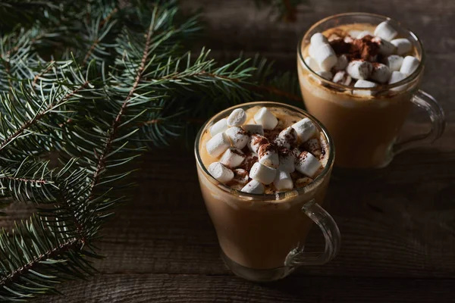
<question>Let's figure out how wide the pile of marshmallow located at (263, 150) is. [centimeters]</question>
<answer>Roughly 6.9 cm.</answer>
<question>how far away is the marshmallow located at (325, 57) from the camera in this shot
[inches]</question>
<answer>The camera is 24.8 in from the marshmallow located at (325, 57).</answer>
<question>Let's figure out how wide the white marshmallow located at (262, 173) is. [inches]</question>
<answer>About 0.4 in, judging by the image.</answer>
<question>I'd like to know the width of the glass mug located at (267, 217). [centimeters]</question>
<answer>That'd be about 7.9 cm.</answer>
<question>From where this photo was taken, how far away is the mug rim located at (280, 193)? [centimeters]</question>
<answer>I'd say 54.3 cm.</answer>
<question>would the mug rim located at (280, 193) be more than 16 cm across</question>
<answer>No</answer>
